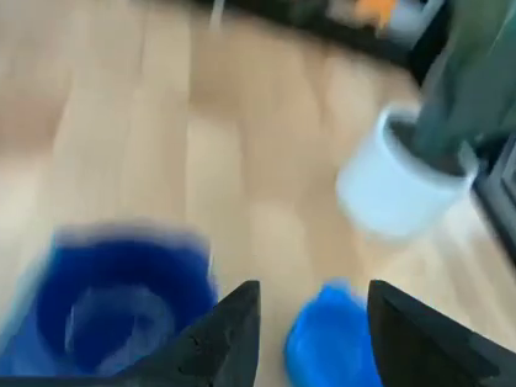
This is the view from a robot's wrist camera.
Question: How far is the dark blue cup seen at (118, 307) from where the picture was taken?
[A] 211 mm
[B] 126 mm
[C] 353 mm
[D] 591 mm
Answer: A

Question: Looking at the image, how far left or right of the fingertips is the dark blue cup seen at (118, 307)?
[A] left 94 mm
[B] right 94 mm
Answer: A

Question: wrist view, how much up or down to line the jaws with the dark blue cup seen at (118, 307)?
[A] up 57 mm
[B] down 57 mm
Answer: B

